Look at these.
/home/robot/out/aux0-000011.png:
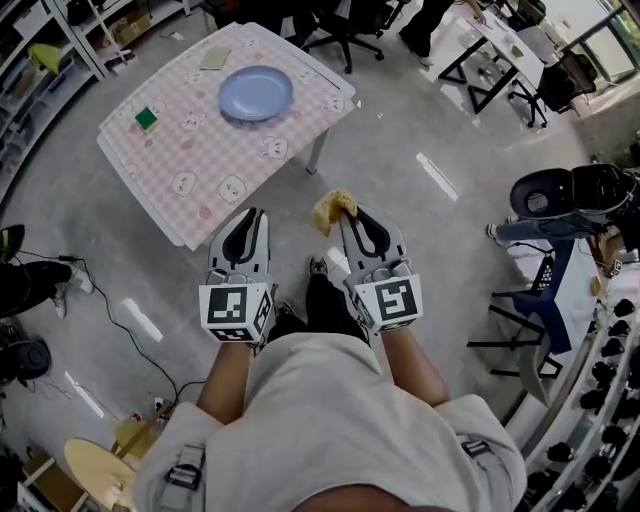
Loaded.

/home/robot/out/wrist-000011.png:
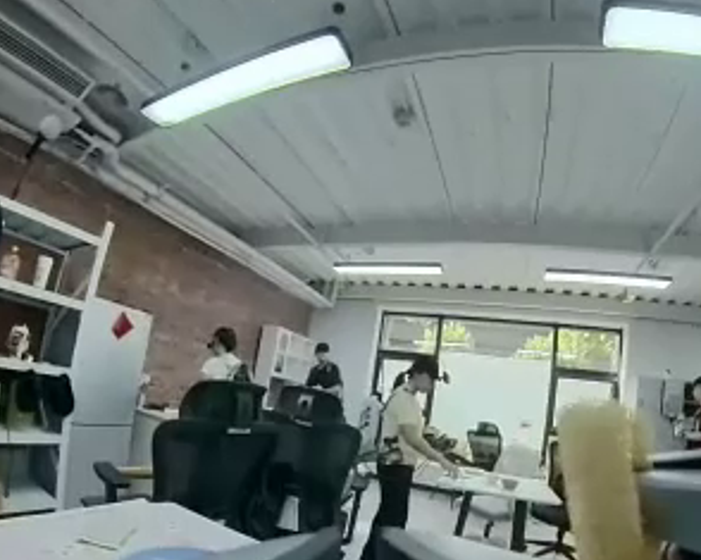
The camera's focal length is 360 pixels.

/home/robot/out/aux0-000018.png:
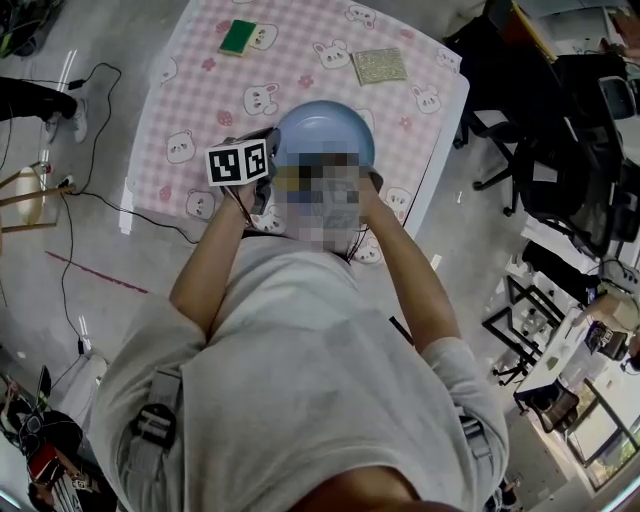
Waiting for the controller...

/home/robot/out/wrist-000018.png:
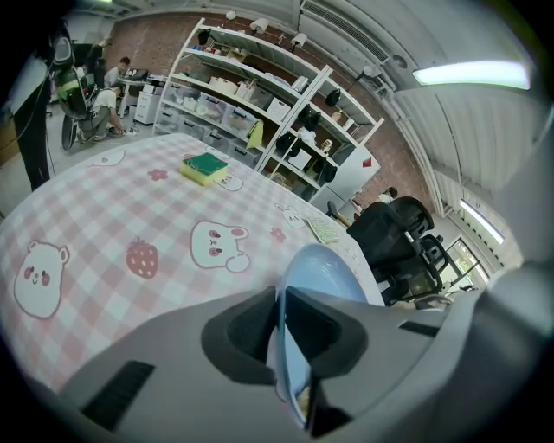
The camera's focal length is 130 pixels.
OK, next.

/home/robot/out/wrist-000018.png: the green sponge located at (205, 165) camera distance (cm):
22
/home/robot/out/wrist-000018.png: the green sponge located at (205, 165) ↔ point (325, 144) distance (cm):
185
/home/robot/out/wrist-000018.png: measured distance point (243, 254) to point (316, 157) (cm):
202
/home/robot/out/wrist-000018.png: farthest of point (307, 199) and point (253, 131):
point (307, 199)
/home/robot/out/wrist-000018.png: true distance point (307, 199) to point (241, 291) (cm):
215
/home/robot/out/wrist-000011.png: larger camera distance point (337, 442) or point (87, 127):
point (87, 127)
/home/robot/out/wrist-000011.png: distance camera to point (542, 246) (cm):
283
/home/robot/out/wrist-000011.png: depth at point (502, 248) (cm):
304
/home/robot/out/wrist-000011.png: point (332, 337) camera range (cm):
480
